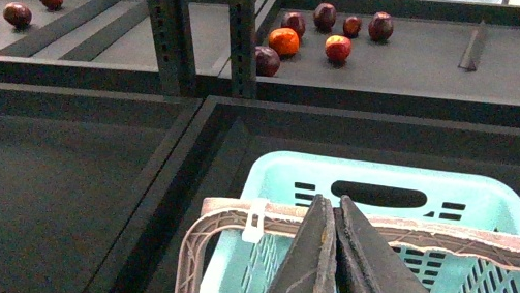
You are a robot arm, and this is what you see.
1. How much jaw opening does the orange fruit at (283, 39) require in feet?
0.3 feet.
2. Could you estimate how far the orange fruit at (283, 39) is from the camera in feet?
3.9 feet.
